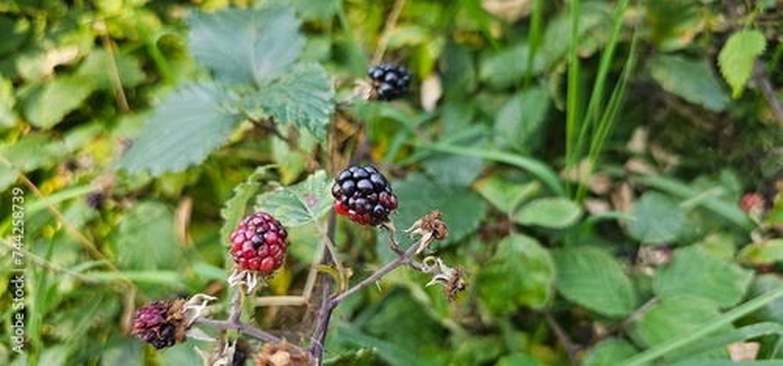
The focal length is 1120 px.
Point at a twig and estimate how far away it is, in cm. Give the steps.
Location: (240, 329)
Edges: (196, 318), (281, 340)
Apparent size = √((281 - 196)² + (340 - 318)²) = 88 px
Actual size ≈ 2.2 cm
Distance from the camera = focal length × actual size / apparent size = 1120 × 2.2 / 88 = 28.0 cm
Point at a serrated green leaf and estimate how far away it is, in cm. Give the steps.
Location: (182, 130)
Edges: (126, 169), (227, 97)
Apparent size = √((227 - 126)² + (169 - 97)²) = 124 px
Actual size ≈ 3.9 cm
Distance from the camera = focal length × actual size / apparent size = 1120 × 3.9 / 124 = 35.2 cm
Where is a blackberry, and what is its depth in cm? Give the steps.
Location: (364, 196)
Edges: (337, 177), (389, 213)
Apparent size = √((389 - 337)² + (213 - 177)²) = 63 px
Actual size ≈ 1.6 cm
Distance from the camera = focal length × actual size / apparent size = 1120 × 1.6 / 63 = 28.4 cm
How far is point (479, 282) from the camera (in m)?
0.36
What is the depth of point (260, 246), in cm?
28.1
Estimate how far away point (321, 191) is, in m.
0.30
